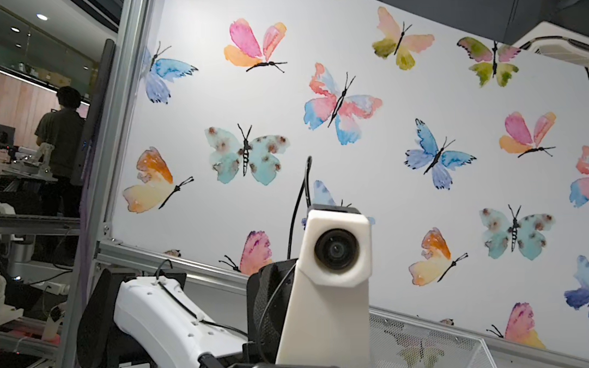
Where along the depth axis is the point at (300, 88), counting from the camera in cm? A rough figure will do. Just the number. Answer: 70
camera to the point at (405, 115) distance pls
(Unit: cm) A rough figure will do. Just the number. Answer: 71
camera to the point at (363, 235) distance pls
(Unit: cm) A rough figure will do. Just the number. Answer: 15
